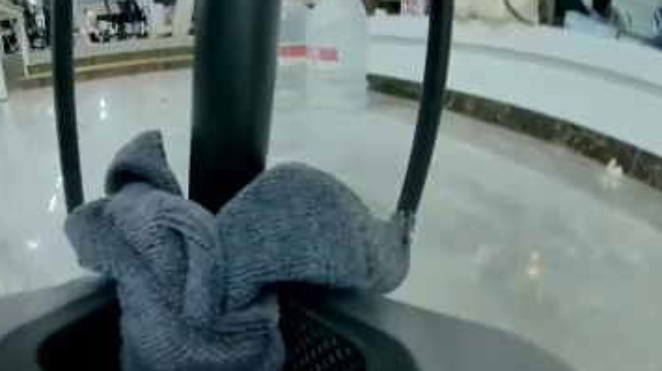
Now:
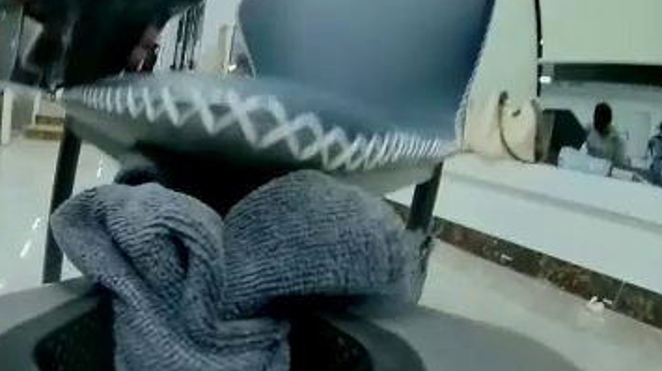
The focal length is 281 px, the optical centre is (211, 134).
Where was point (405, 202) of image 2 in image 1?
[413, 78]
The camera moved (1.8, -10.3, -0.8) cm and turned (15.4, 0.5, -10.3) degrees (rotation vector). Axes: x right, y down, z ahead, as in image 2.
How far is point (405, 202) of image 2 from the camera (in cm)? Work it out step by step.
Match in image 1: (413, 78)
Lens distortion: too large to triangulate
Depth by eye ~ 118.5 cm
